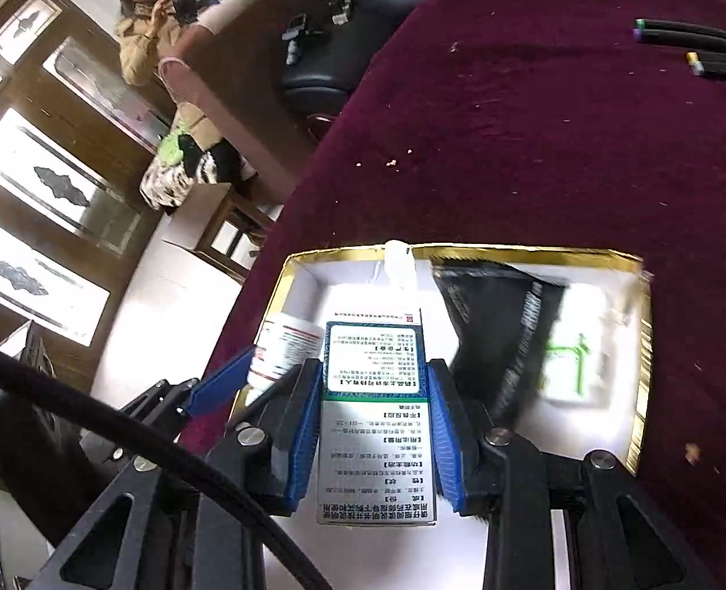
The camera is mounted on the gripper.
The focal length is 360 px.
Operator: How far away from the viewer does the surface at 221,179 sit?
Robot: The distance between the lens and the surface at 221,179 is 1375 millimetres.
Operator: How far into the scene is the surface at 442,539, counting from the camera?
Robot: Seen from the camera, the surface at 442,539 lies at a depth of 161 millimetres.
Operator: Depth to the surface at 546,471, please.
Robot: Measured from the camera, the surface at 546,471 is 68 millimetres away.
